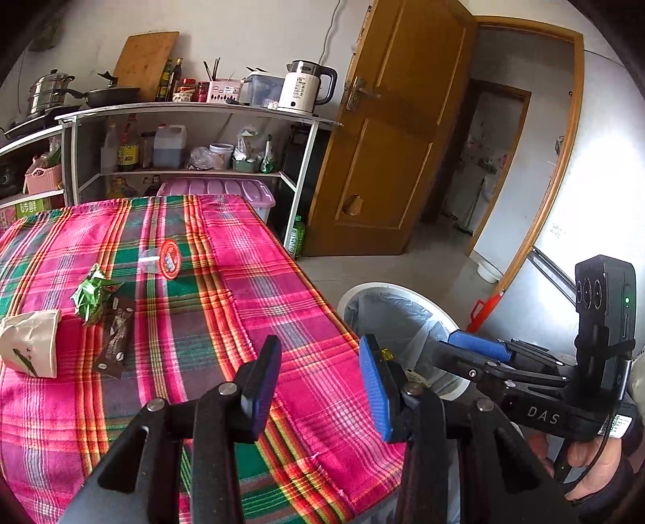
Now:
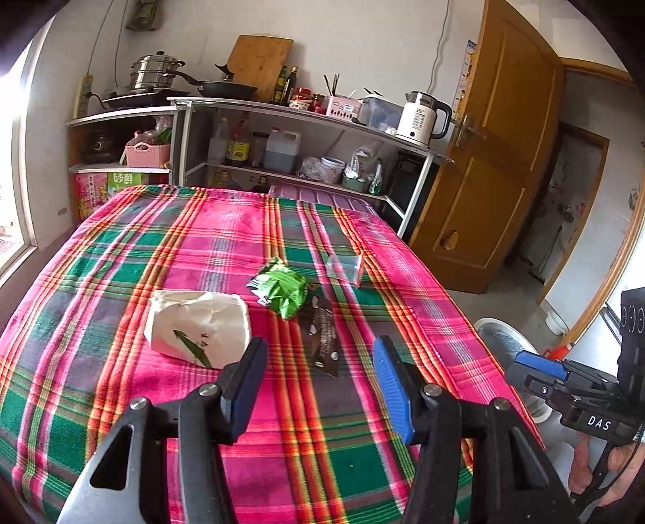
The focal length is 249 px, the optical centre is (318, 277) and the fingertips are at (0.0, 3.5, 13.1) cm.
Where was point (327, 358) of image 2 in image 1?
[112, 359]
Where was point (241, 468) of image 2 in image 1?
[55, 460]
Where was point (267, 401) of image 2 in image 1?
[70, 402]
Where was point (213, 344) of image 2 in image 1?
[34, 356]
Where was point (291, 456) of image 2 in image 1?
[83, 452]
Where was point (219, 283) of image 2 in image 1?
[55, 301]
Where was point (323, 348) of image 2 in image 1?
[110, 350]
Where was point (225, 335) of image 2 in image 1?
[39, 347]
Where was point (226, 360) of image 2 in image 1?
[44, 369]
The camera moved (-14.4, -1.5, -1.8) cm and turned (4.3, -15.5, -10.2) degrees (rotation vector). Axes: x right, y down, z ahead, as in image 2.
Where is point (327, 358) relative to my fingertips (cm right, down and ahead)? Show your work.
Same point in image 1: (112, 359)
Lens distortion: too large to triangulate
Depth ≈ 19.8 cm
Right of the camera ≈ 0.8 cm
Down from the camera ≈ 6.7 cm
Offset = (right, down, depth) - fingertips = (0.8, 6.7, 19.8) - (0.0, 3.5, 13.1) = (0.8, 3.2, 6.7) cm
If I closed now, would that point be between the fingertips? no
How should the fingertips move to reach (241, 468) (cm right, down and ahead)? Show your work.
Same point in image 1: (55, 460)
Lens distortion: too large to triangulate
Depth ≈ 11.5 cm
Right of the camera ≈ -4.8 cm
Down from the camera ≈ 11.9 cm
Offset = (right, down, depth) - fingertips = (-4.8, 11.9, 11.5) - (0.0, 3.5, 13.1) = (-4.8, 8.4, -1.6) cm
If I closed now, would that point be between the fingertips? no
